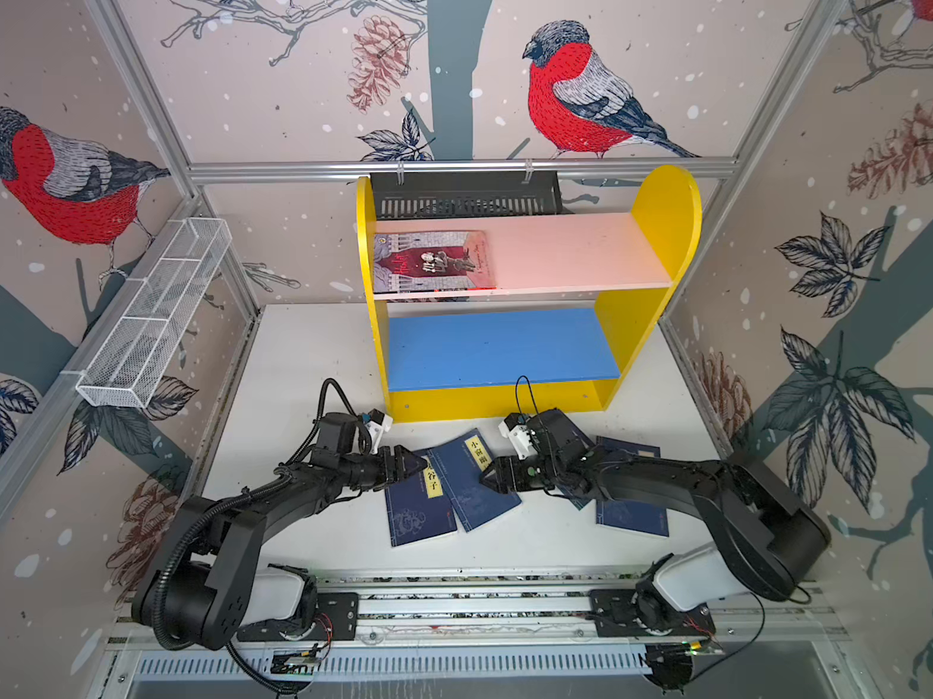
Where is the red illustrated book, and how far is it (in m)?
(405, 262), 0.721 m
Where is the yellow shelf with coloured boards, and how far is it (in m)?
(574, 298), 1.256 m
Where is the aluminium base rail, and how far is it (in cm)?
(287, 616), 62.6 cm
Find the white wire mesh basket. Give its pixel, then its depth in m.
(175, 277), 0.857 m
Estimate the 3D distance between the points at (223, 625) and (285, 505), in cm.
14.8
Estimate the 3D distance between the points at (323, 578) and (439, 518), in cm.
24.4
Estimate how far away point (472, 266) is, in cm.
71.6
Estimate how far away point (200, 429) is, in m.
1.026
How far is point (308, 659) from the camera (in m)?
0.711
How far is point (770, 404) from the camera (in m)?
0.866
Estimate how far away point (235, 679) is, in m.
0.699
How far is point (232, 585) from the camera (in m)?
0.425
